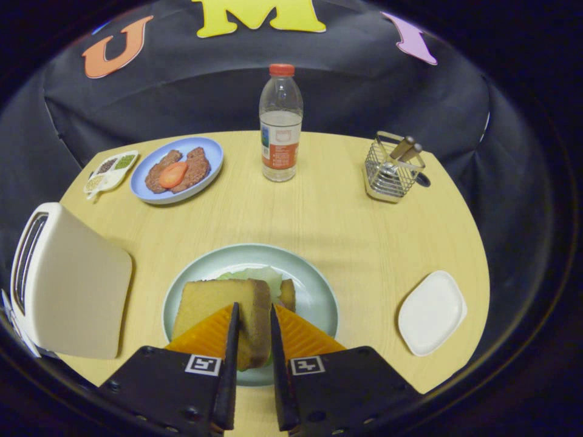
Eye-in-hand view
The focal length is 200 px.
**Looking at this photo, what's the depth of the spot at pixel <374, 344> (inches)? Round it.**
~7 inches

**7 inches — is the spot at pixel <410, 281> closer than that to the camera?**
no

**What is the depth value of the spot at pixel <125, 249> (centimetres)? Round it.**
~24 centimetres

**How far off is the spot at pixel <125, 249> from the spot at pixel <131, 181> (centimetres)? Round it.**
~16 centimetres

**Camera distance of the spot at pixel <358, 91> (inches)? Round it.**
~18 inches

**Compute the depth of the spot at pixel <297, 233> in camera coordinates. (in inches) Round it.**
~11 inches

